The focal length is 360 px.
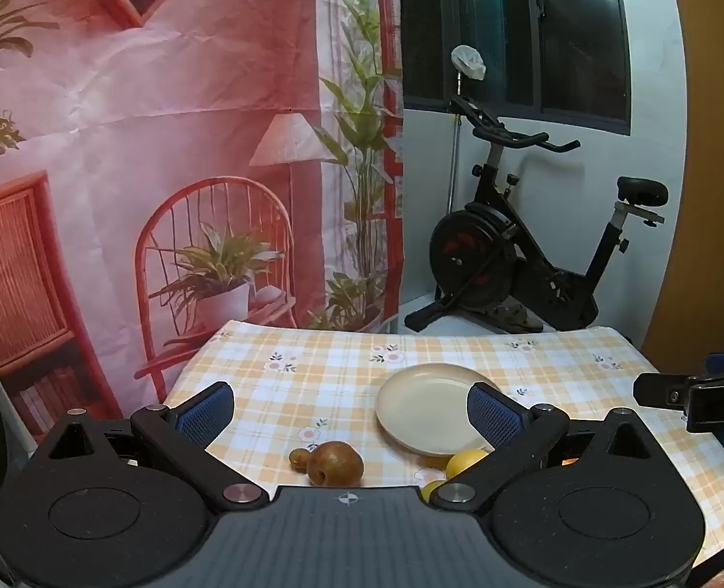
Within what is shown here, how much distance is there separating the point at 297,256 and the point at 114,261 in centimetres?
47.4

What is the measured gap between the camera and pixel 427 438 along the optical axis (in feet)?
1.531

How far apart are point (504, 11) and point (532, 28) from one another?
9.60 inches

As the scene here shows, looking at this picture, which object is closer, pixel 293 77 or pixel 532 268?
pixel 293 77

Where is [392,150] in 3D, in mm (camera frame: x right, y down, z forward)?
(100, -465, 1118)

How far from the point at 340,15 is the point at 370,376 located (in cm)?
91.9

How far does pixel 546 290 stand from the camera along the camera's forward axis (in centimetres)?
132.2

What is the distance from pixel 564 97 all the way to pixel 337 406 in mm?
1712

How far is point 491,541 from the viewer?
4.6cm

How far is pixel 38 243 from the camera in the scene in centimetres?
41.6

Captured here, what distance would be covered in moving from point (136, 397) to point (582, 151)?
1.785 metres

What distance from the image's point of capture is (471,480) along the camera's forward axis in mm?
62

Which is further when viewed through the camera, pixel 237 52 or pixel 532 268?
pixel 532 268

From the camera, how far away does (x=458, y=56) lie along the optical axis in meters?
1.550

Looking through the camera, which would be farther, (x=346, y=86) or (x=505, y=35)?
(x=505, y=35)

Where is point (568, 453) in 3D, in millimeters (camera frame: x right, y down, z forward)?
(57, 43, 81)

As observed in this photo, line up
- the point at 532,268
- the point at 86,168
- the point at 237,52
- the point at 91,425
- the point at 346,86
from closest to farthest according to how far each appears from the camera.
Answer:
the point at 91,425 → the point at 86,168 → the point at 237,52 → the point at 346,86 → the point at 532,268

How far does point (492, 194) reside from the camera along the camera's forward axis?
1.430 metres

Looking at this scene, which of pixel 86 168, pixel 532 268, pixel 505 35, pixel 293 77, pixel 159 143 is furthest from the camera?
pixel 505 35

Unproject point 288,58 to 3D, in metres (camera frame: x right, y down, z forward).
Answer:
(-0.166, -0.554, 0.710)

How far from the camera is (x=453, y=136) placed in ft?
5.751

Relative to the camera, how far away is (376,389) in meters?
0.569

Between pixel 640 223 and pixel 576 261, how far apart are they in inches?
14.32
